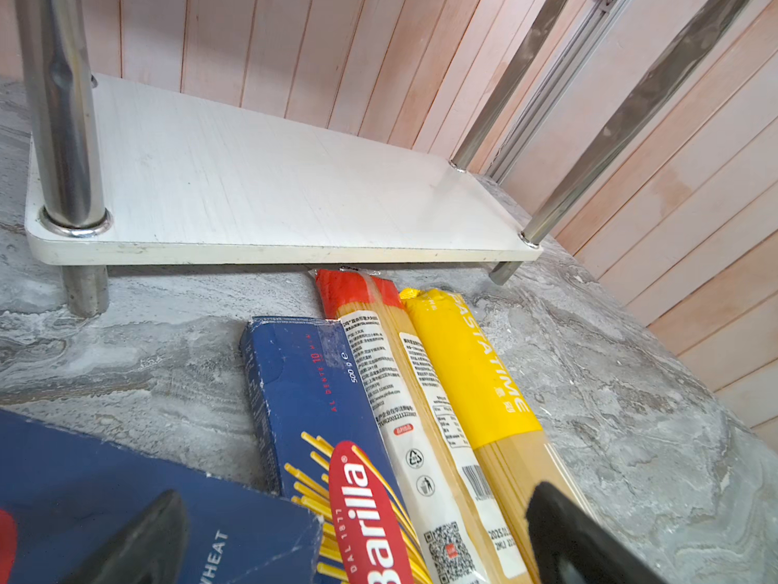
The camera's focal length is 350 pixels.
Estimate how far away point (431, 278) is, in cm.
42.5
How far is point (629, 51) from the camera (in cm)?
65.4
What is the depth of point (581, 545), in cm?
7.3
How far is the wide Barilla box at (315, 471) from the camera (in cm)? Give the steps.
Physical size ≈ 6.4 cm
Edges: (272, 487), (383, 447)
Size in the image = √((383 − 272)² + (487 − 447)²) = 118 px
Depth = focal length × physical size / size in the image = 350 × 6.4 / 118 = 19.0 cm
